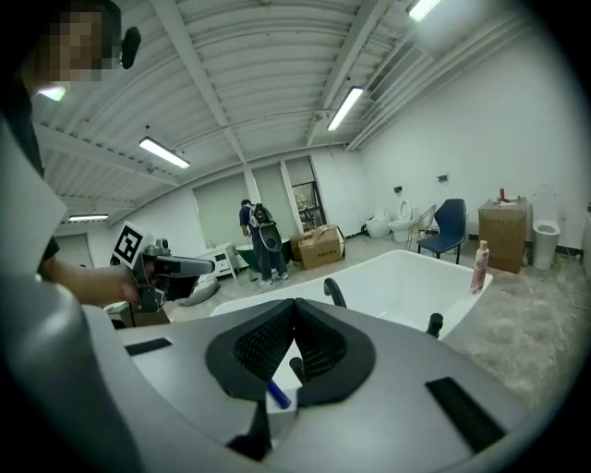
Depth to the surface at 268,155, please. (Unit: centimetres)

Somewhere near 339.3 centimetres.

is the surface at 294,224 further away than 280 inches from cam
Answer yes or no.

No.

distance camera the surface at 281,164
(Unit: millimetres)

I'd estimate 3483 millimetres.

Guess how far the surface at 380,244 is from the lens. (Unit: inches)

Looks like 105.2 inches.

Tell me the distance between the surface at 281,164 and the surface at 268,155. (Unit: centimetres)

Straight line: 43.1 centimetres.

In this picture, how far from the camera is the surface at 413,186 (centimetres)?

It's about 229.3 centimetres away.

